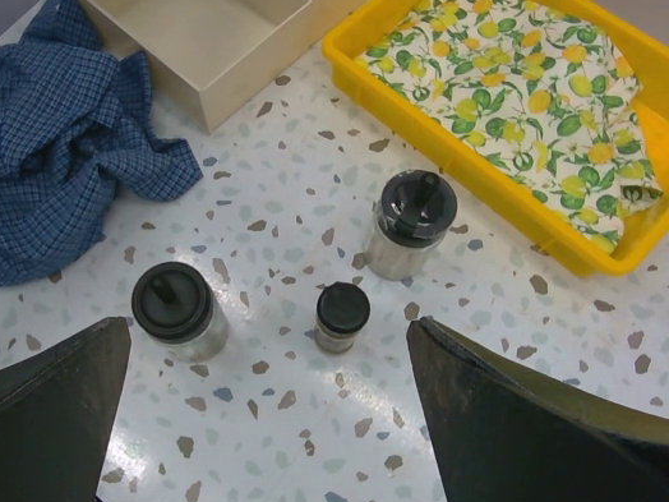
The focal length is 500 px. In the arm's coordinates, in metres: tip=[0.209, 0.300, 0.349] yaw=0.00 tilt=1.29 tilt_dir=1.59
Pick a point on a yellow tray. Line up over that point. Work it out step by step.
Yellow tray: at (638, 240)
Going straight down, the gripper lands at: (292, 434)
Error right in the picture ~ 0.315 m
Error up in the picture ~ 0.155 m
Picture right, in the arm's axes = (cos(yaw), sin(yaw)) = (cos(0.00), sin(0.00)) = (1.000, 0.000)
Picture up, in the arm's axes = (-sin(yaw), cos(yaw)) = (0.000, 1.000)
Move = error right * picture right + error up * picture up = 0.315 * (1.000, 0.000) + 0.155 * (0.000, 1.000) = (0.315, 0.155) m
Goal = tip + move = (0.209, 0.300) + (0.315, 0.155) = (0.524, 0.455) m
Distance to move = sqrt(0.315**2 + 0.155**2) = 0.351 m
Lined up already (within 0.02 m)? 0.351 >= 0.02, so no
